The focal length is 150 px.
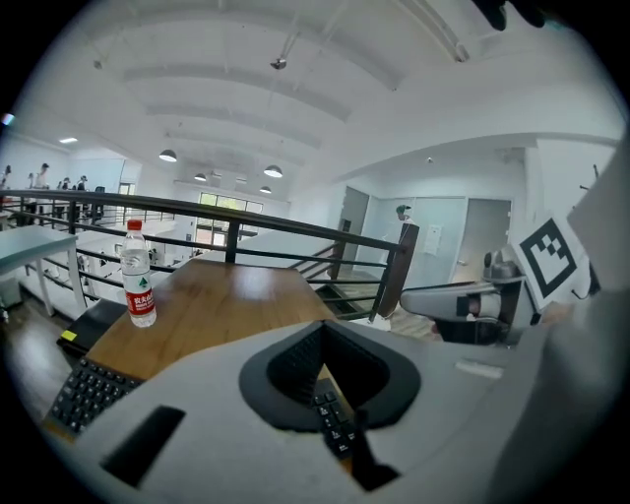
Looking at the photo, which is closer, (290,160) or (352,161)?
(352,161)

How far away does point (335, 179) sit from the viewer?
3.139 meters

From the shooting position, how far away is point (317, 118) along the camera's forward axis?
281.3 centimetres

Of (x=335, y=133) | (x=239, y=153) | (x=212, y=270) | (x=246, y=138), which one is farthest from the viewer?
(x=239, y=153)

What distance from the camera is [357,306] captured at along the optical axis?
1.984 m

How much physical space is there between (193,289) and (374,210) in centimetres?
452.1

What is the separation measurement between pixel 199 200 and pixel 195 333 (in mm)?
6946

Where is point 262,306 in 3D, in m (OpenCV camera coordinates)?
(-0.179, 0.180, 0.431)

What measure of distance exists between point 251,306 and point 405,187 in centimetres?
414.1

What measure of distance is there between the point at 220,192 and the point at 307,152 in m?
3.901

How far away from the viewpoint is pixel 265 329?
1.099 feet

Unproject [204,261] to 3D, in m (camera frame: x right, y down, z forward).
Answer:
(-0.590, 0.063, 0.650)

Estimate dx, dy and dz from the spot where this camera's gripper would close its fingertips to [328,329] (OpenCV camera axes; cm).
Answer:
(-0.2, 0.4, -1.2)

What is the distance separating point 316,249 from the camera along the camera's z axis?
2641 millimetres

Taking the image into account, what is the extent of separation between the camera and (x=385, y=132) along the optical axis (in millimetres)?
1775

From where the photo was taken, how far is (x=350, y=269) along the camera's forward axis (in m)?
4.221

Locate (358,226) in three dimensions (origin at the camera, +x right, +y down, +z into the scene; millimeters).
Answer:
(1121, -633, 4139)

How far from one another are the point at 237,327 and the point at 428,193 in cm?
392.8

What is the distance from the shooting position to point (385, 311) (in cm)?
162.0

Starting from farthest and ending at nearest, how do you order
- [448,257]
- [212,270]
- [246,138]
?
[246,138], [448,257], [212,270]

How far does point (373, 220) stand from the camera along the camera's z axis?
14.081 ft

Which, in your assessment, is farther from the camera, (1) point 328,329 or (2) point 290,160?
(2) point 290,160

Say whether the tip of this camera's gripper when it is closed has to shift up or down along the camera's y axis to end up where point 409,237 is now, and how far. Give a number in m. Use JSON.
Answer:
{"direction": "up", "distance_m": 0.177}

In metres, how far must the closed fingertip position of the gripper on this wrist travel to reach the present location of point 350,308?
2.016

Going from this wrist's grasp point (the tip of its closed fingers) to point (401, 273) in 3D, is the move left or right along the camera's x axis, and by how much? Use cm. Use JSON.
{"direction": "right", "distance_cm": 90.9}

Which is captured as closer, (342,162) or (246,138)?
(342,162)

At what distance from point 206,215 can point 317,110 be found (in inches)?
136.73
